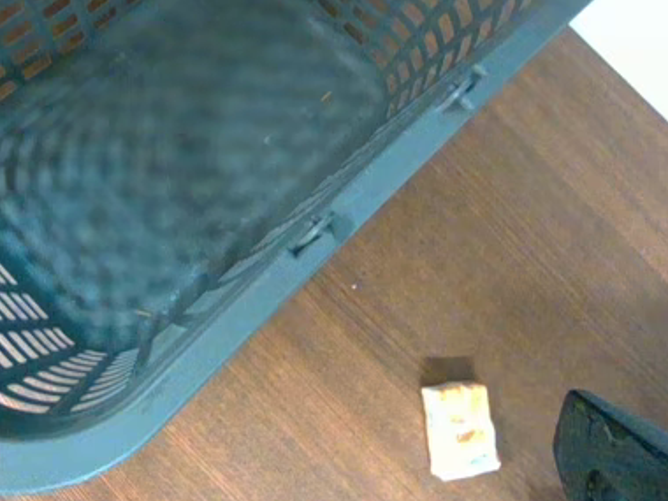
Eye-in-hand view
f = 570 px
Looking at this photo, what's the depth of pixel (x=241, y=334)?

0.229m

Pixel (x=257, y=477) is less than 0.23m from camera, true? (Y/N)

N

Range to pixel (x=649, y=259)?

0.619m

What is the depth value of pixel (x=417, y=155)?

0.255m

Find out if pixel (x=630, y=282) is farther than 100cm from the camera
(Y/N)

N

